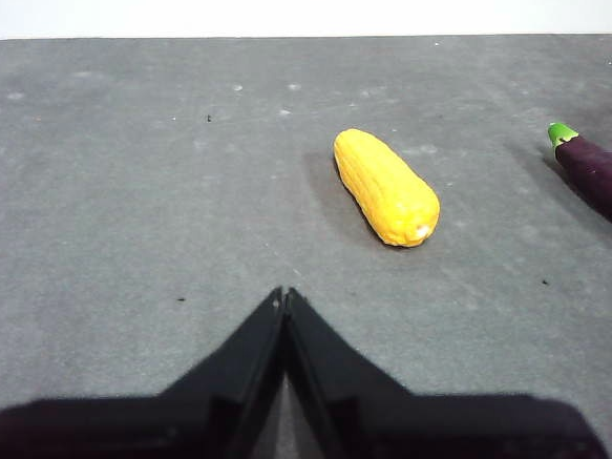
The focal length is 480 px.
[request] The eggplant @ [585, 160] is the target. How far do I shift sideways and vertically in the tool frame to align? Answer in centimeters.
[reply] right by 22.6 cm, down by 2.1 cm
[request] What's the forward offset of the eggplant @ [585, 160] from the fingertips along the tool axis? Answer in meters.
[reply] approx. 0.235 m
